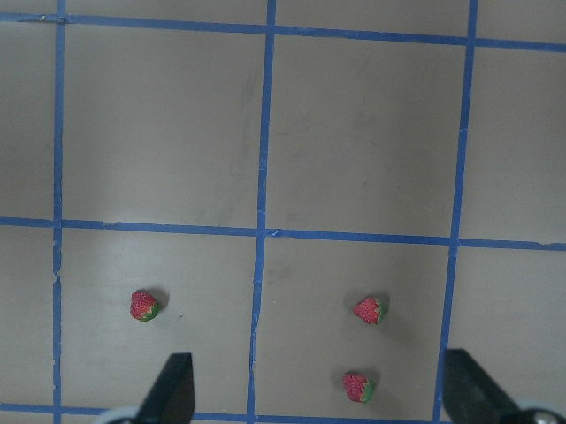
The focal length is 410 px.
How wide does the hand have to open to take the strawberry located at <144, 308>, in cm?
3.7cm
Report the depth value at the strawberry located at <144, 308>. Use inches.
18.7in
